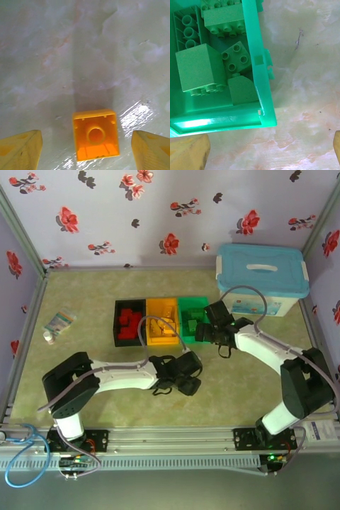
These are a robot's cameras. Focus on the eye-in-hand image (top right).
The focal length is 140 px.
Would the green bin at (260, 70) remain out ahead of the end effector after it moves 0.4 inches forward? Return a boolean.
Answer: True
